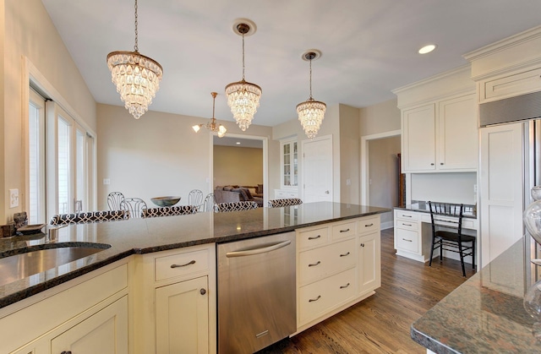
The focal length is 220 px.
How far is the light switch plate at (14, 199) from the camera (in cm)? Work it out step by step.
Edges: (13, 188), (14, 207)
True span: about 12.5 cm
Apparent span = sqrt((14 - 13)^2 + (207 - 188)^2) = 19 px
Distance from the camera = focal length * true span / apparent span = 220 * 12.5 / 19 = 144.7 cm
